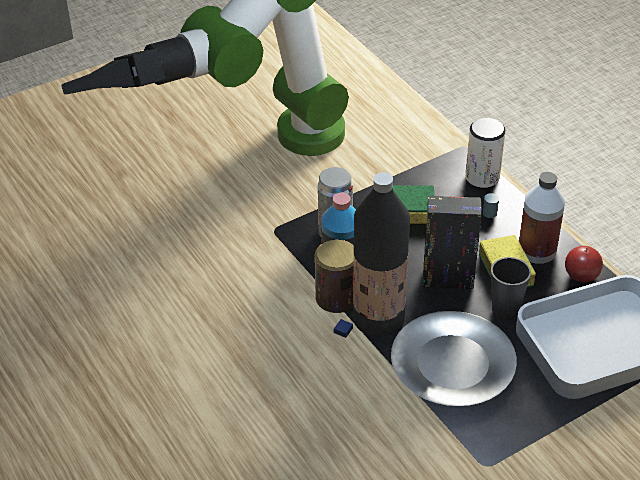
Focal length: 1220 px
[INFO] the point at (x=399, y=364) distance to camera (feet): 6.5
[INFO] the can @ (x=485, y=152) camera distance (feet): 7.4
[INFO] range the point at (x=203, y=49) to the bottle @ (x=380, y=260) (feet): 1.6
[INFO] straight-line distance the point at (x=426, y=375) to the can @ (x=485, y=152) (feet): 1.6
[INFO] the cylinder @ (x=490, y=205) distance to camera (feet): 7.3
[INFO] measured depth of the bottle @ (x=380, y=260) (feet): 6.3
